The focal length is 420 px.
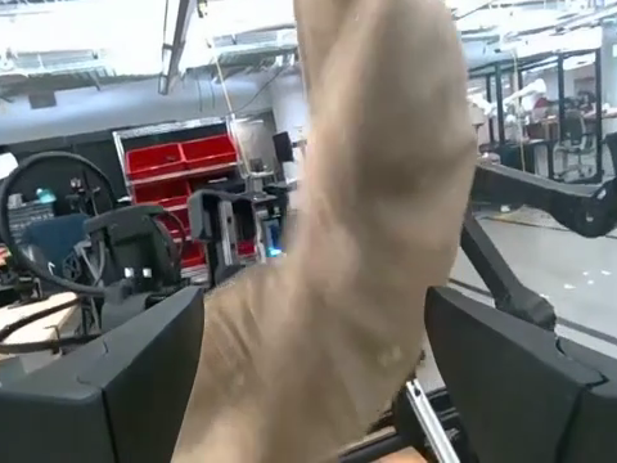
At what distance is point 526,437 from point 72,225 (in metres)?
3.888

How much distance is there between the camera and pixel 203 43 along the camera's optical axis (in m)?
4.550

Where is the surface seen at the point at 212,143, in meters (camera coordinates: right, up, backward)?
(-1.083, 0.989, -4.627)

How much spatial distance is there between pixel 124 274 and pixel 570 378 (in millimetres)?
329

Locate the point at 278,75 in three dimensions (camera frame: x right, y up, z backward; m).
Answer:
(-0.369, 1.867, -4.973)

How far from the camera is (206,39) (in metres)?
4.526

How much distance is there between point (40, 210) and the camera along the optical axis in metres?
4.263

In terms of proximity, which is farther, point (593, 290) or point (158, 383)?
point (593, 290)

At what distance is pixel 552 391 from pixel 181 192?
4678 mm

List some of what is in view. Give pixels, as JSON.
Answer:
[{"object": "hat", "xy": [354, 232]}]

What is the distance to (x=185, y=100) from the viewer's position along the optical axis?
4825 mm

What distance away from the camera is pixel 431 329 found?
10.7 cm

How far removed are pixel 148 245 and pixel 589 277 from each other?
3.710 metres

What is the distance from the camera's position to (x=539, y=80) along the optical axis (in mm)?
5211

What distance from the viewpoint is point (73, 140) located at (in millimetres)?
4505

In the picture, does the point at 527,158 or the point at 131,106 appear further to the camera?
the point at 527,158

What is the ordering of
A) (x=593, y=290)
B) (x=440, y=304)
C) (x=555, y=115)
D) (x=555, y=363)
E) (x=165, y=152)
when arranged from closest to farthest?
(x=555, y=363) < (x=440, y=304) < (x=593, y=290) < (x=165, y=152) < (x=555, y=115)

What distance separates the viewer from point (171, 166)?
4.436 metres
